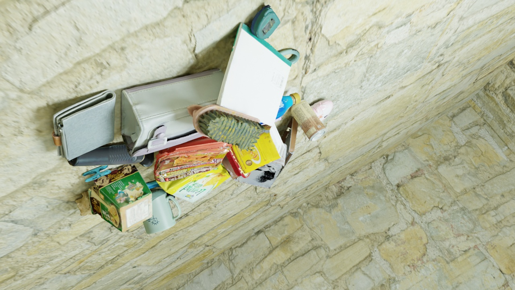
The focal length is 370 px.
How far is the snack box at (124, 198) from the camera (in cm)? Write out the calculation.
Endpoints: (92, 213), (145, 183)
Real size ≈ 13.8 cm
Size in pixels = √((145 − 92)² + (213 − 183)²) = 61 px
Depth = focal length × real size / size in pixels = 370 × 13.8 / 61 = 83.7 cm
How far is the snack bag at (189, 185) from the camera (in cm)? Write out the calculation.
Endpoints: (165, 191), (229, 174)
Real size ≈ 18.9 cm
Size in pixels = √((229 − 165)² + (191 − 174)²) = 66 px
Depth = focal length × real size / size in pixels = 370 × 18.9 / 66 = 106.0 cm
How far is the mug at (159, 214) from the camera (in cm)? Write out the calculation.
Endpoints: (159, 189), (159, 231)
Real size ≈ 11.9 cm
Size in pixels = 231 − 189 = 42 px
Depth = focal length × real size / size in pixels = 370 × 11.9 / 42 = 104.8 cm
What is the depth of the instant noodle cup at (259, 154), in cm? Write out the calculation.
Endpoints: (226, 169), (279, 135)
Real size ≈ 16.0 cm
Size in pixels = √((279 − 226)² + (169 − 135)²) = 63 px
Depth = focal length × real size / size in pixels = 370 × 16.0 / 63 = 94.0 cm
